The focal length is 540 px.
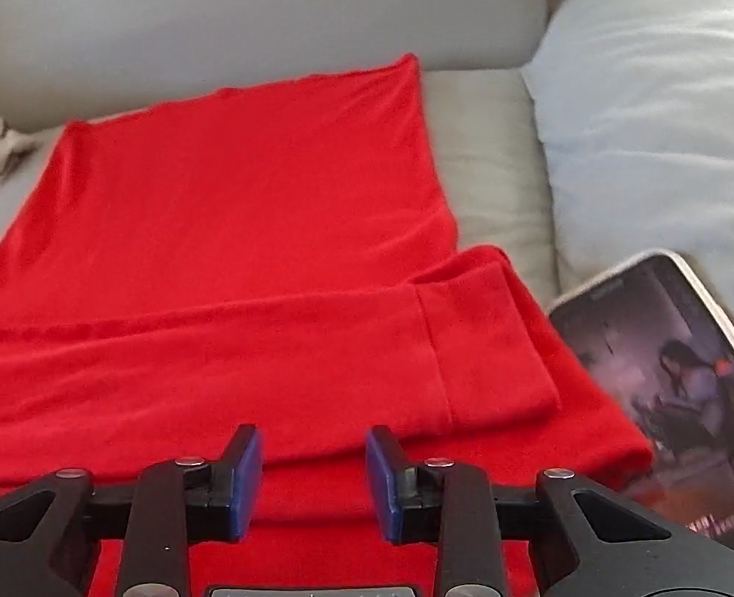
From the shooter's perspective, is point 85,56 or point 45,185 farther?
point 85,56

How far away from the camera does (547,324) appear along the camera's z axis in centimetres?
23.5

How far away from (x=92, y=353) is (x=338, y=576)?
17.4cm

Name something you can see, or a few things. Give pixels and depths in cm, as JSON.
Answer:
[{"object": "lit phone", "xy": [693, 396], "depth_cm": 19.2}, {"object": "hemmed sleeve cuff", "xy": [488, 352], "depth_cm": 21.9}, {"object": "pale cushion", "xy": [708, 132], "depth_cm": 27.7}]

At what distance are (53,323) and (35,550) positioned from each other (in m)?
0.257

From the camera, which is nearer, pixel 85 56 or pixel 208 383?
pixel 208 383

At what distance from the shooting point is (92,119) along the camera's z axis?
637mm

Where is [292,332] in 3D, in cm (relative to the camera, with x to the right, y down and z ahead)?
(-3.4, 1.5, 24.6)

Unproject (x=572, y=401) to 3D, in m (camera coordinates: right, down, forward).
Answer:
(0.080, 0.039, 0.198)

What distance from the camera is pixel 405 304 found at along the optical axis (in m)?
0.248

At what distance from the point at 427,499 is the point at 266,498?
0.107m

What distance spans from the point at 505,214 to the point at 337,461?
8.62 inches

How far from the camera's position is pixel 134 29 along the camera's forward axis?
58.7 cm

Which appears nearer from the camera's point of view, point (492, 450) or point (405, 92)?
point (492, 450)

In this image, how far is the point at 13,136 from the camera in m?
0.536

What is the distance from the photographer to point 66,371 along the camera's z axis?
0.250 meters

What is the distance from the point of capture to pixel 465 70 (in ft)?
1.773

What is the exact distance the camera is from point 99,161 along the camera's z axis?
485mm
